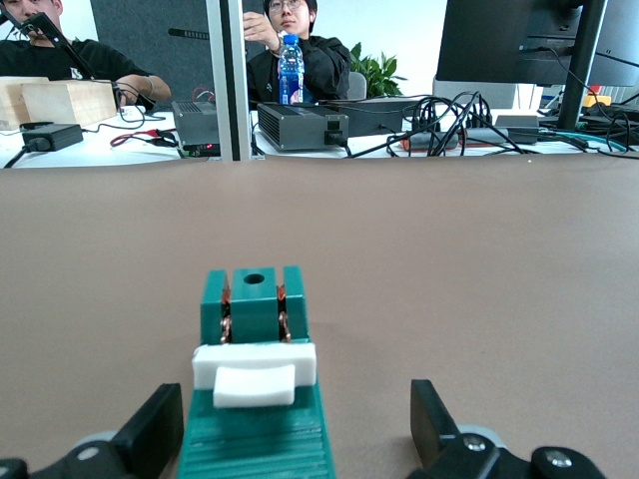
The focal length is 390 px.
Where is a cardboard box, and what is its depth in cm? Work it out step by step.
Pixel: (83, 102)
Edges: (25, 103), (114, 103)
Apparent size = 114 - 25 = 89 px
Actual size ≈ 20.4 cm
Depth = focal length × actual size / apparent size = 390 × 20.4 / 89 = 89.4 cm
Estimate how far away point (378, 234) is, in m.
0.320
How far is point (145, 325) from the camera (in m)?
0.205
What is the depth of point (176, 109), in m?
0.682
